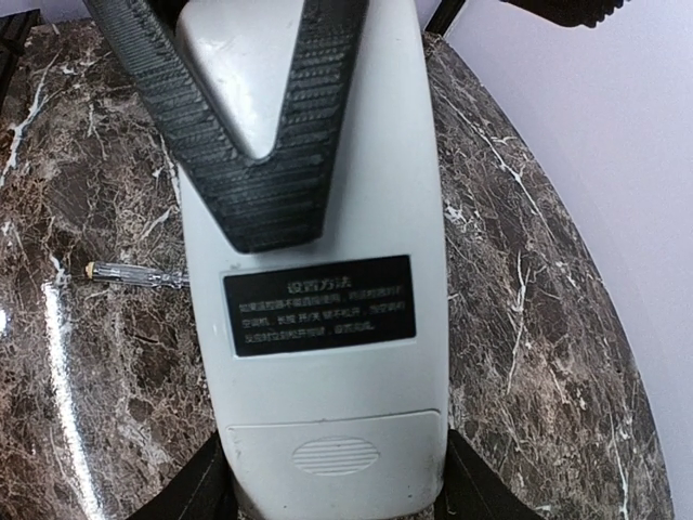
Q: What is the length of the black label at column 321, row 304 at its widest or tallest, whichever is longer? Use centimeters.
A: 3.6 centimeters
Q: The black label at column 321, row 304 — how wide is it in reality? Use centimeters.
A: 1.6 centimeters
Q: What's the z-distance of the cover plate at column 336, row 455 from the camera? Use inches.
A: 2.9 inches
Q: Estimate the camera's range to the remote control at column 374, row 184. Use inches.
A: 2.7 inches
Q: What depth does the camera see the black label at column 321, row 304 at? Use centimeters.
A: 7.0 centimeters
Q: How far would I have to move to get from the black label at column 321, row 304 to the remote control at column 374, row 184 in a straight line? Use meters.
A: 0.025 meters
